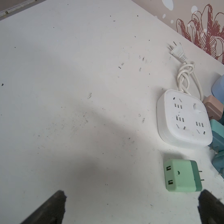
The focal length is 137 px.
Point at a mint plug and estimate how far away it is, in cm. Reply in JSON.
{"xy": [182, 178], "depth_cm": 18.9}
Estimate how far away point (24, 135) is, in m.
0.168
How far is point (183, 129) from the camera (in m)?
0.224
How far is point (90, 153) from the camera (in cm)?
18.6
